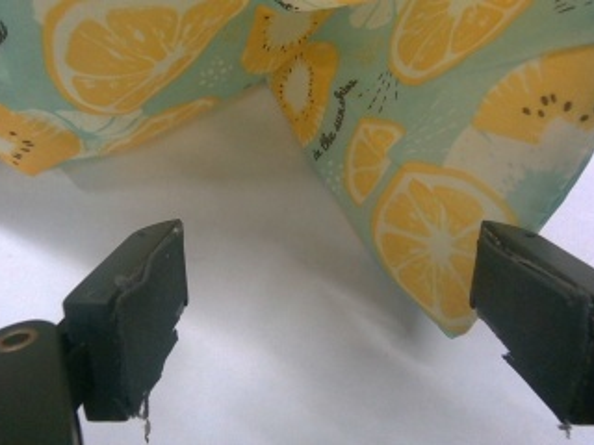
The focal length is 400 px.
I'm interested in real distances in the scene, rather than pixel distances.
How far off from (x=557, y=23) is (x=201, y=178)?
0.13 meters

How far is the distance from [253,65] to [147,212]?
0.234 feet

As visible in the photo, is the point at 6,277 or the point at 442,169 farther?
the point at 6,277

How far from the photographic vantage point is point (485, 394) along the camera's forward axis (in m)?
0.14

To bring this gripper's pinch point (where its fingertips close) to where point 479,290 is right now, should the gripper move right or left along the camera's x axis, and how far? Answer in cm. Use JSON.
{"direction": "right", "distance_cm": 3.2}

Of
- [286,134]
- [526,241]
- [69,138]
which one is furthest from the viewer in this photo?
[286,134]

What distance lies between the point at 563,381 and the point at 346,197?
0.303ft

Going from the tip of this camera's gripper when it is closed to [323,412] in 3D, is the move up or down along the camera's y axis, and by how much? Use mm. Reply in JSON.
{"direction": "down", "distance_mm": 55}

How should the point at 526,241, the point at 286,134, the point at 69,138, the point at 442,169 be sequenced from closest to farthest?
the point at 526,241, the point at 442,169, the point at 69,138, the point at 286,134

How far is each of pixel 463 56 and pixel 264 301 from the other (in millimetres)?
99

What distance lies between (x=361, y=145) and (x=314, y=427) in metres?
0.09

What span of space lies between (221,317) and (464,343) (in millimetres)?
86

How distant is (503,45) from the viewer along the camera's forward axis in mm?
96

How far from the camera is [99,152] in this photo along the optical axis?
0.16m

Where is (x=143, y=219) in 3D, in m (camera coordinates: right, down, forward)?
(-0.059, -0.001, 0.155)

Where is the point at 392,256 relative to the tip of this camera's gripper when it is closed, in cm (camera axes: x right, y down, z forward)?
(2.4, 0.5, 2.3)

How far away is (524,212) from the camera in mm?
82

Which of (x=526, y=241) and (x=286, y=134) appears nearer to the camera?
(x=526, y=241)

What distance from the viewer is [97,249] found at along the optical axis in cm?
14.8

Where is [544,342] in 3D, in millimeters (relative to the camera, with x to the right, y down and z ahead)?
(44, 21, 72)

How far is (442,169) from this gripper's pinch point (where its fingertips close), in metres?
0.04

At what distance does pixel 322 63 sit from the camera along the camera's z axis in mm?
156

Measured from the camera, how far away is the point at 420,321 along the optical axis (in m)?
0.15

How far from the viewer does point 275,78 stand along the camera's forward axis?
0.18 metres

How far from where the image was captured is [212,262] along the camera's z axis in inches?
5.89

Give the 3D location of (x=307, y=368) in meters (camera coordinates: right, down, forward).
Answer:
(0.003, 0.049, 0.135)

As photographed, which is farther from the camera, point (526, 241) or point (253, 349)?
point (253, 349)
